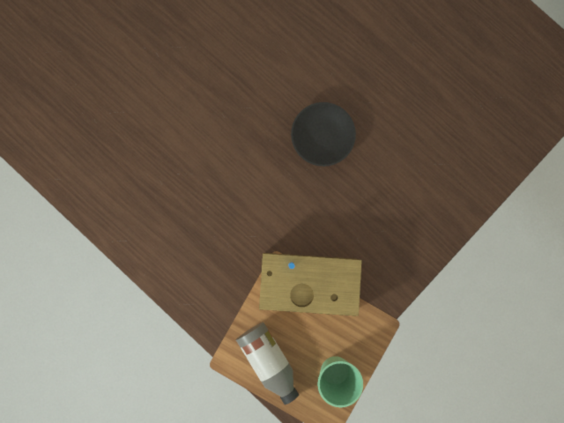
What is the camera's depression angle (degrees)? 87 degrees
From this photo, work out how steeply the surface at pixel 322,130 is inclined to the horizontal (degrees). 0 degrees
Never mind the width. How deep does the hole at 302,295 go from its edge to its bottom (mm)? 26 millimeters
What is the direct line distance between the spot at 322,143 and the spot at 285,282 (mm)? 256 millimeters
